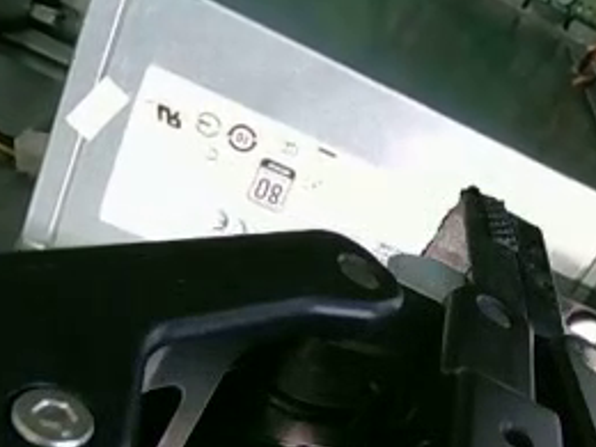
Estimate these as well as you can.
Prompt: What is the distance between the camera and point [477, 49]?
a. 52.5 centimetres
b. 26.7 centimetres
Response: b

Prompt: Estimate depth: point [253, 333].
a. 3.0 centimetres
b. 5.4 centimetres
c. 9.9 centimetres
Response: c

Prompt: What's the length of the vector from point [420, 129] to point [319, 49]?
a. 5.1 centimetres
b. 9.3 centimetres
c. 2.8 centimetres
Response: c

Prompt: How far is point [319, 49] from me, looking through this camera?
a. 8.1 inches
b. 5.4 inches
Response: a

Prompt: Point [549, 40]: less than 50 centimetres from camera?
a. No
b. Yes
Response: b

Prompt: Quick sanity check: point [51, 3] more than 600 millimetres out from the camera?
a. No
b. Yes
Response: a

